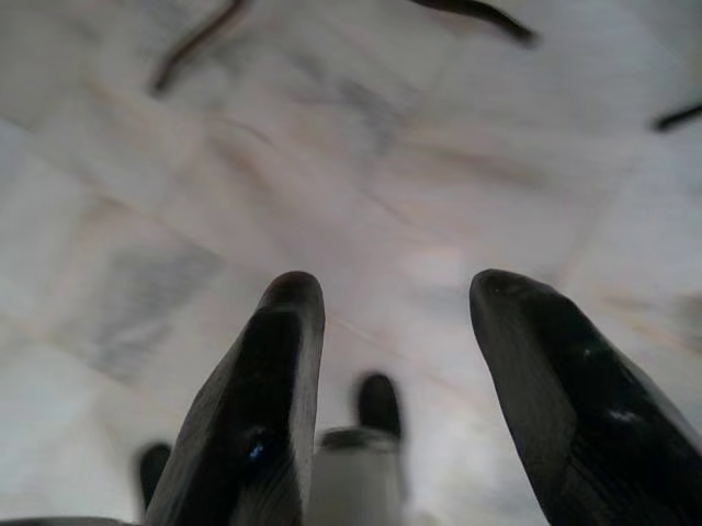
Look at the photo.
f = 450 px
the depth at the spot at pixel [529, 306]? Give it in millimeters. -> approx. 75 millimeters
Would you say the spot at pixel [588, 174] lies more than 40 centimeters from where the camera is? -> yes
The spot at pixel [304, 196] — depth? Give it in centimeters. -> approx. 74.0 centimeters
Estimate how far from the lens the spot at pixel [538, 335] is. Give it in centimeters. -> approx. 6.9 centimeters
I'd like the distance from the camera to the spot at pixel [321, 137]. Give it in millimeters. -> approx. 764 millimeters
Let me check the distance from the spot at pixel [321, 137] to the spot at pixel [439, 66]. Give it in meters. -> approx. 0.247 meters
